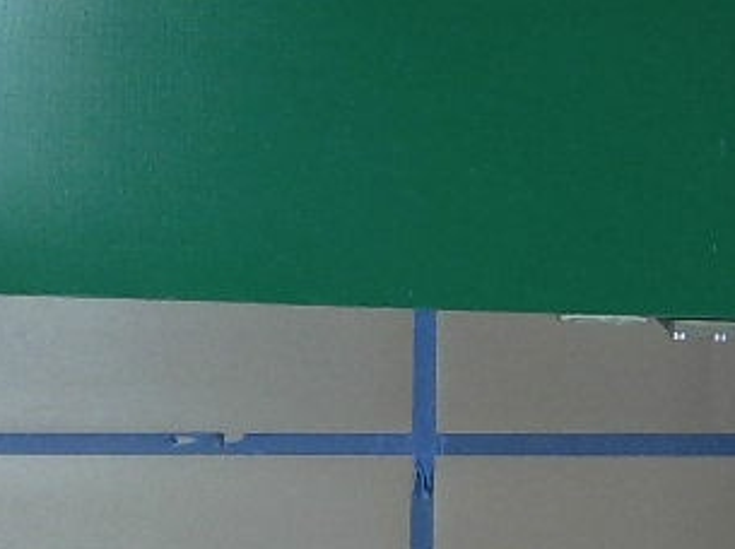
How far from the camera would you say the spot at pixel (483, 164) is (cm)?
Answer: 40
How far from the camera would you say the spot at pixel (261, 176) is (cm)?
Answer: 41
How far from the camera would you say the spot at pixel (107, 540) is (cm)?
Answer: 51
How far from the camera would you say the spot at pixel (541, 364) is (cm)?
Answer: 49
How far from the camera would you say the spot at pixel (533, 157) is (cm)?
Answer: 40
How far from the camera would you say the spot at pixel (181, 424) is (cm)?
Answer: 50
